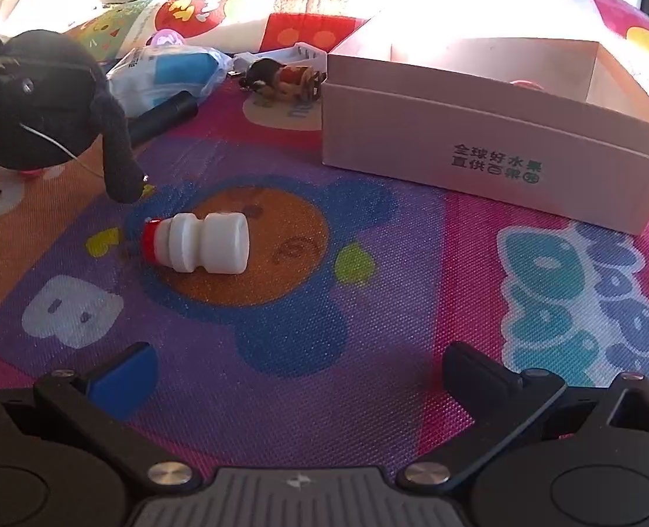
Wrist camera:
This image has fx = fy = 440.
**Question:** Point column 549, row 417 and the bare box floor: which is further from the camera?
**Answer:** No bare box floor in view, so I can't say.

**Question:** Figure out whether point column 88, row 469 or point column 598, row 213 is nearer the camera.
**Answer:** point column 88, row 469

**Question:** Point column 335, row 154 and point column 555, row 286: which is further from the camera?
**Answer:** point column 335, row 154

